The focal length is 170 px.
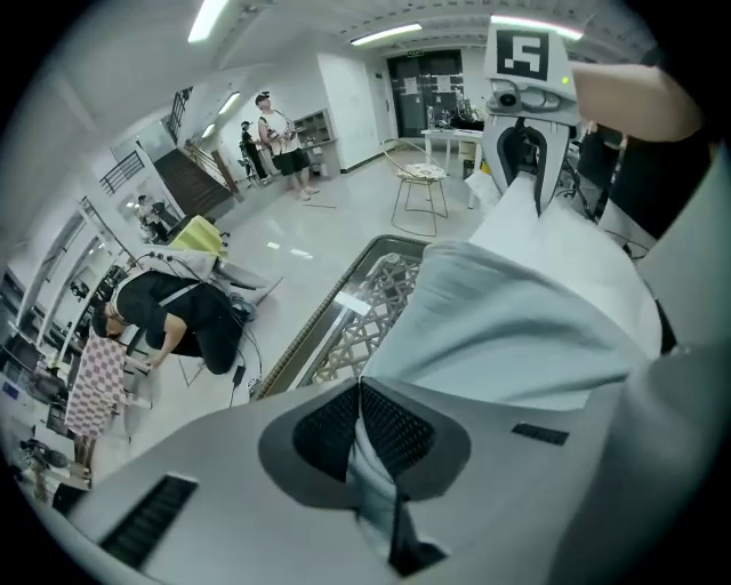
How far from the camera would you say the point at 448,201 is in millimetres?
1764

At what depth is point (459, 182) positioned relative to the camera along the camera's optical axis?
207.4 centimetres

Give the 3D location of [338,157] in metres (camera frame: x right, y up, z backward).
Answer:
(-0.453, 2.725, -2.907)

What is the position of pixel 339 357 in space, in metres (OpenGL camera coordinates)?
(-0.034, -0.102, -0.263)

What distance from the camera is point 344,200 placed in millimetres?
2211

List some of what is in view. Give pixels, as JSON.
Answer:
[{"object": "blue-grey cloth", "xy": [503, 330]}]

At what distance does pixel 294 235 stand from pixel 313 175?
253.3cm

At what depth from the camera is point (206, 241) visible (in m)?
1.100

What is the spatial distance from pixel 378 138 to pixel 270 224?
3.533 metres

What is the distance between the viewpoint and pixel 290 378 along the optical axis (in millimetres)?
250

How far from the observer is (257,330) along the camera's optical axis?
113.4cm

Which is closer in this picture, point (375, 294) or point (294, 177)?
point (375, 294)

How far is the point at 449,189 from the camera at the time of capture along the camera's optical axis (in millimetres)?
1968

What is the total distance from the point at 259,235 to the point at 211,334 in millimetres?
1696

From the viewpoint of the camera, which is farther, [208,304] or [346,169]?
[346,169]

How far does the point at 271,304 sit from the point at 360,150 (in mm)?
3788

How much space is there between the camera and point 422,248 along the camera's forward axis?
364 mm

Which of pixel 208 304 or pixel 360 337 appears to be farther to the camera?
pixel 208 304
